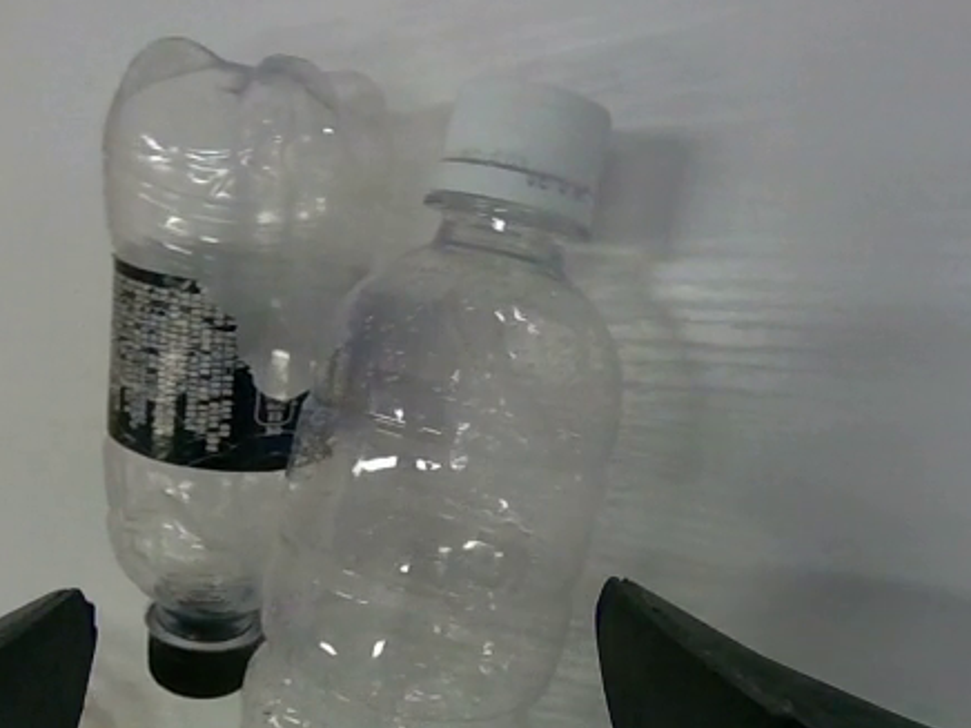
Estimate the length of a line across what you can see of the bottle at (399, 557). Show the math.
Physical size ≈ 6.7 cm
Endpoints: (281, 533), (571, 593)
Apparent size = √((571 − 281)² + (593 − 533)²) = 296 px
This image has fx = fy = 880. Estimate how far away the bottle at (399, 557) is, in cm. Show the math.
Depth = focal length × physical size ÷ apparent size = 880 × 6.7 ÷ 296 = 19.9 cm
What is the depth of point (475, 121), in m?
0.16
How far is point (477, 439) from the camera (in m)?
0.18
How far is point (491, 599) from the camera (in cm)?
19.5
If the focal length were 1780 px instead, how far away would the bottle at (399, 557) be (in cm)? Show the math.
Depth = focal length × physical size ÷ apparent size = 1780 × 6.7 ÷ 296 = 40.3 cm
